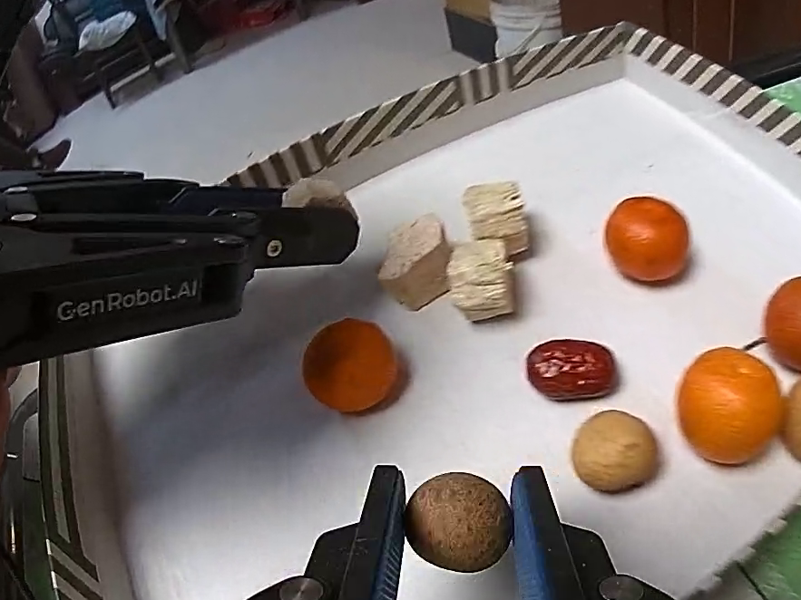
What would the red date located at [566, 368] measure tip to tip (cm)?
Answer: close to 2.8 cm
check: width of the red date located at [566, 368] < 0.79 cm? Return a boolean.
Answer: False
The orange located at [732, 409] from the red date located at [566, 368], distance (cm)?
Answer: ~5.2 cm
Order the orange located at [732, 409] and the red date located at [566, 368] by distance to the camera: which is closest?
Answer: The orange is nearer.
